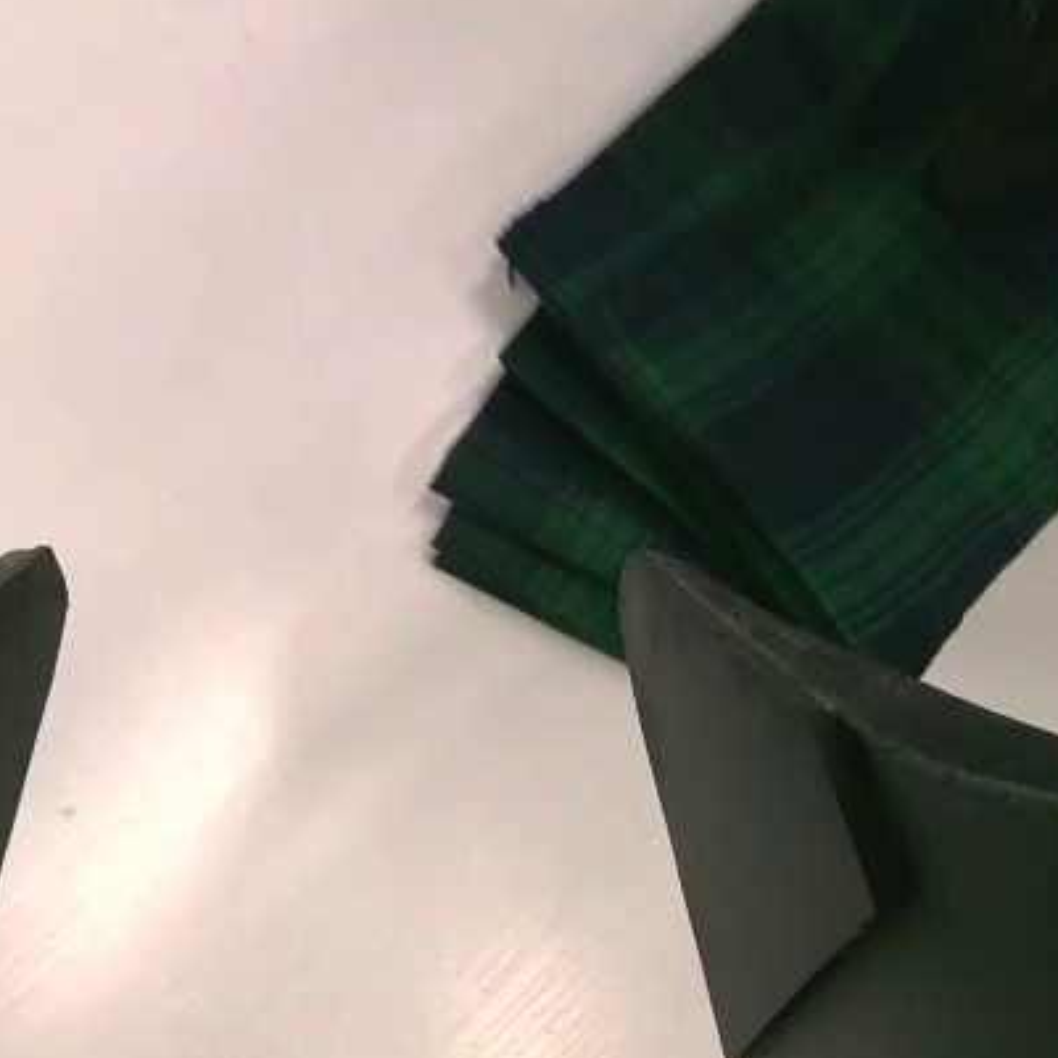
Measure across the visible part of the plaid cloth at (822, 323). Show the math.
True size ≈ 19.5 cm
Opposite edges: (634, 124), (1027, 540)
Size in pixels = √((1027 - 634)² + (540 - 124)²) = 572 px
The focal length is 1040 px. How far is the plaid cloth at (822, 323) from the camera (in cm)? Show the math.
Depth = focal length · true size / size in pixels = 1040 · 19.5 / 572 = 35.5 cm
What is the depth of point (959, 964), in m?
0.067
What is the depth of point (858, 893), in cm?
7.8
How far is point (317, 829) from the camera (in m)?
0.365
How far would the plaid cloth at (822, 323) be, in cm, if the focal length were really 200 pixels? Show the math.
Depth = focal length · true size / size in pixels = 200 · 19.5 / 572 = 6.8 cm
